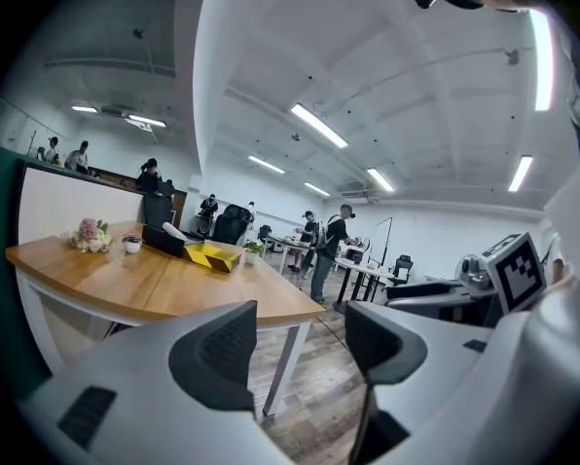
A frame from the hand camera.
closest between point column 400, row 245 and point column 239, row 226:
Point column 239, row 226.
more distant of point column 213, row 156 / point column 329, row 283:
Point column 213, row 156.
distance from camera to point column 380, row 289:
3.78 m.
